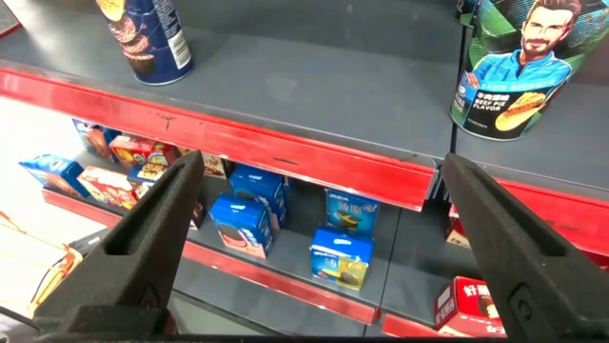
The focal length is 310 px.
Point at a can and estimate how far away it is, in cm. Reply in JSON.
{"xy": [143, 20], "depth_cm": 28.0}
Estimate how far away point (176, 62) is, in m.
0.32
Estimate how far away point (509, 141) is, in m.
0.25
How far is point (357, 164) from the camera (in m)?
0.27
